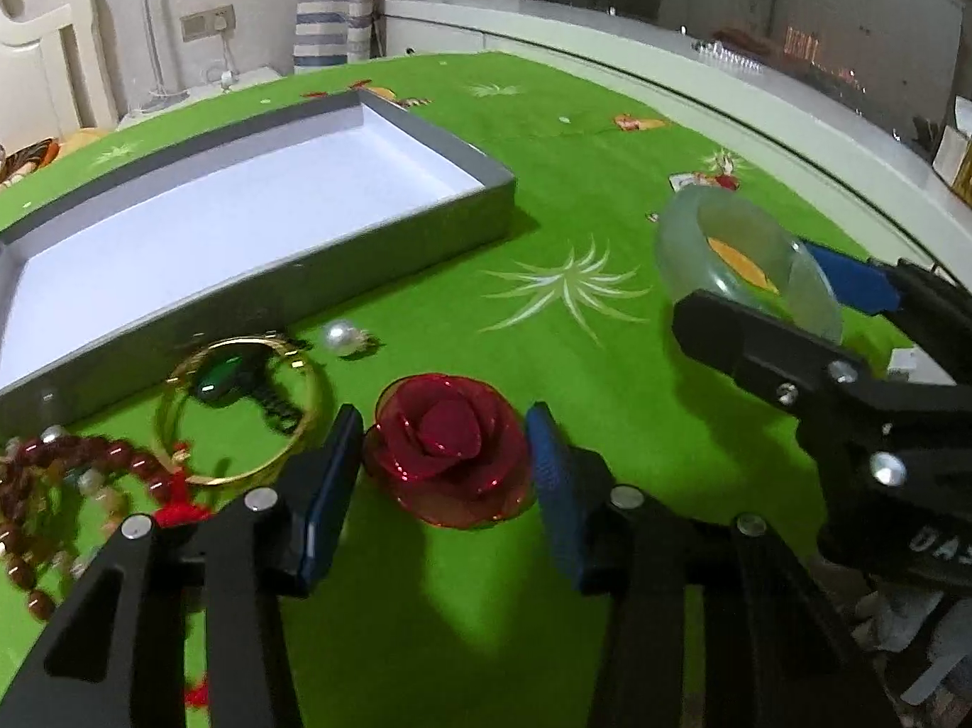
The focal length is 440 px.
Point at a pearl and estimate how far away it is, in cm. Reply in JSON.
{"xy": [345, 339], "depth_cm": 14.7}
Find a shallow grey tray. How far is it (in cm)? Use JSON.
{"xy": [255, 224], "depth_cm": 20.8}
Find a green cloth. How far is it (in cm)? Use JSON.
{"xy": [436, 643], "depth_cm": 8.6}
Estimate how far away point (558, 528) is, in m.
0.076
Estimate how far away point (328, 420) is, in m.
0.134
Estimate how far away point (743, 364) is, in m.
0.078
